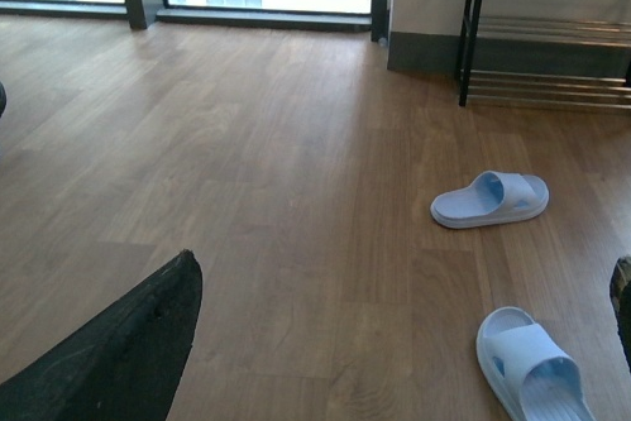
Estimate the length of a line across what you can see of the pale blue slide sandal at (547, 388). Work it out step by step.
Physical size ≈ 9.7 cm
Opposite edges: (508, 413), (578, 369)
Apparent size = √((578 − 508)² + (413 − 369)²) = 83 px
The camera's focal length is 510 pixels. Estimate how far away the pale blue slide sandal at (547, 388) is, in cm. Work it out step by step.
Depth = focal length × physical size ÷ apparent size = 510 × 9.7 ÷ 83 = 59.6 cm
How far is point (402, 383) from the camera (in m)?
0.64
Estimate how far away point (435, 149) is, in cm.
109.9
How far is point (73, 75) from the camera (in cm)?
143.2
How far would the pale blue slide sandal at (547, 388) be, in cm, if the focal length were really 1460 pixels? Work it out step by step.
Depth = focal length × physical size ÷ apparent size = 1460 × 9.7 ÷ 83 = 170.6 cm
